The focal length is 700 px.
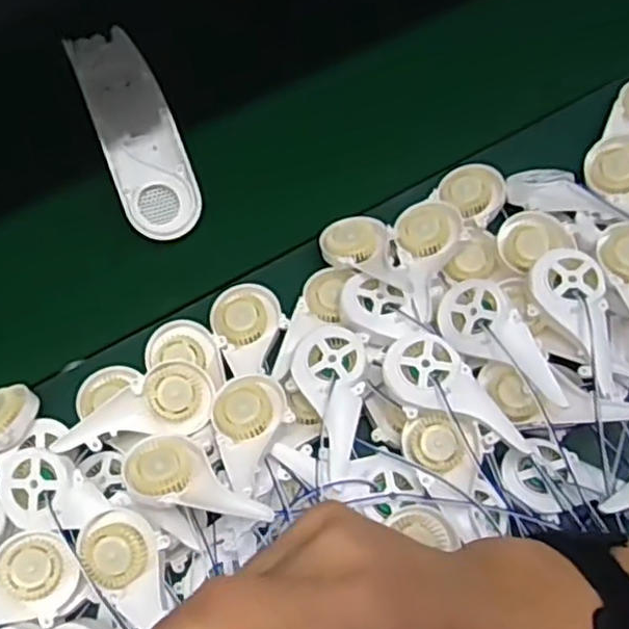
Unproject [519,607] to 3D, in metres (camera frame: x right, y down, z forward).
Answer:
(0.073, 0.105, 0.243)

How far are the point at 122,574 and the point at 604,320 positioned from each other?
309 mm

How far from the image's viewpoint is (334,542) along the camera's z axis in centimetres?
21.2

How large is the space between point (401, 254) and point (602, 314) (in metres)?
0.127

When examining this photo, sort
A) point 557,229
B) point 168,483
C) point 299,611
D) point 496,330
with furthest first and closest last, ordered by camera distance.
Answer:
point 557,229 → point 496,330 → point 168,483 → point 299,611

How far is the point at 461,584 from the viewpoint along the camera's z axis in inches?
9.31

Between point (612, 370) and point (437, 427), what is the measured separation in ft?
0.354

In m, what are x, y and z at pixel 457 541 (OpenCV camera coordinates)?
(0.078, 0.124, 0.372)

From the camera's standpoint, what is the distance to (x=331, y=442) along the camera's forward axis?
38.9 cm

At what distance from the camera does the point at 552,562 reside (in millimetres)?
265

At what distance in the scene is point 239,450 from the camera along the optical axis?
0.383 metres

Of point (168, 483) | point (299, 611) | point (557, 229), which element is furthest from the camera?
point (557, 229)

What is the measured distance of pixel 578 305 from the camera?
0.412m

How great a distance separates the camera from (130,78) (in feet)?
1.712

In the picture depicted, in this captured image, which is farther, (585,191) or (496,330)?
(585,191)

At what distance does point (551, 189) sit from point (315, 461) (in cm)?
23.8

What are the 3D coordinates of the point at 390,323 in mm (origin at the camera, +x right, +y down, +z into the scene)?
(45, 7, 422)

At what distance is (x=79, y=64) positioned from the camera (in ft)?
1.678

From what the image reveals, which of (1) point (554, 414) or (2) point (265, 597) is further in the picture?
(1) point (554, 414)

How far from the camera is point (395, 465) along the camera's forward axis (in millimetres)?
392

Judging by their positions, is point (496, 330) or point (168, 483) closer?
point (168, 483)

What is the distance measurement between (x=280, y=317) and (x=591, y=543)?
23.0cm

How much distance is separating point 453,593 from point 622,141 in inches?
13.96
